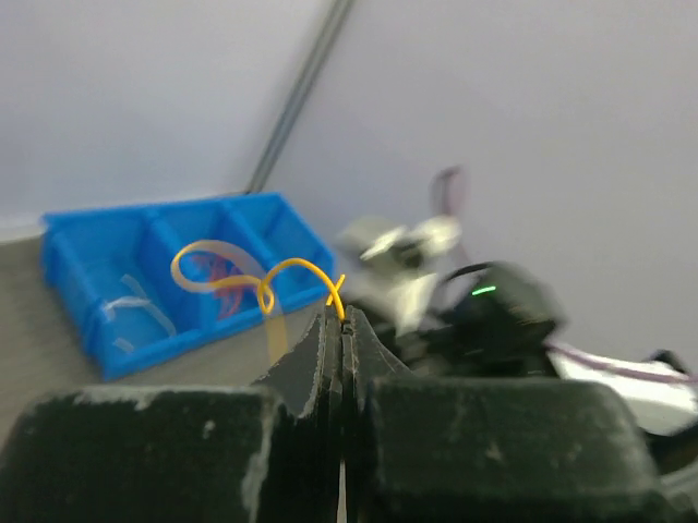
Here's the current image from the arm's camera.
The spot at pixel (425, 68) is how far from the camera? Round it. approximately 78 cm
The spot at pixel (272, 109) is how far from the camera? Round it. approximately 94 cm
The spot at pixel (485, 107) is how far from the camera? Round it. approximately 74 cm
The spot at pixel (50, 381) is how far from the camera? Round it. approximately 55 cm
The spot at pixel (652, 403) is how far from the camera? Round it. approximately 40 cm
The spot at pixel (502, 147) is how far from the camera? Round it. approximately 74 cm
